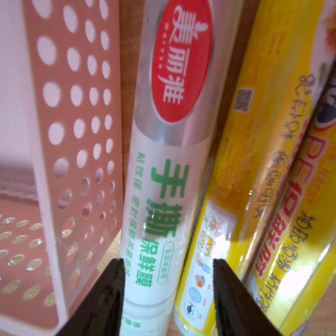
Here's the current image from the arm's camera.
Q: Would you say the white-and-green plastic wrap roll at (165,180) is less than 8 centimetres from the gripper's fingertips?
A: yes
